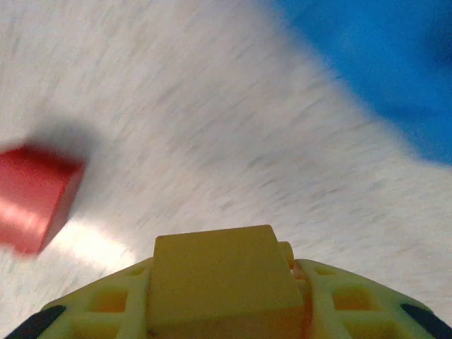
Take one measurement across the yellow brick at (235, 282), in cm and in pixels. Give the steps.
True size ≈ 3.8 cm
Opposite edges: (151, 282), (295, 282)
Size in pixels = 295 - 151 = 144 px
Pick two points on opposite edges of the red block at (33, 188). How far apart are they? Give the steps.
True size ≈ 4.7 cm
Opposite edges: (15, 248), (45, 151)
Size in pixels = sqrt((45 - 15)^2 + (248 - 151)^2) = 102 px
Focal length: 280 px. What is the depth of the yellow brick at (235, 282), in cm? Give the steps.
Depth = focal length * true size / size in pixels = 280 * 3.8 / 144 = 7.4 cm
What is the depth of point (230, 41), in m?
0.15
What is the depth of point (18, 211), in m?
0.11
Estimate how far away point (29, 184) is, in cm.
11.2
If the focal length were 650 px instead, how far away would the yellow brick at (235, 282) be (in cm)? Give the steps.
Depth = focal length * true size / size in pixels = 650 * 3.8 / 144 = 17.2 cm
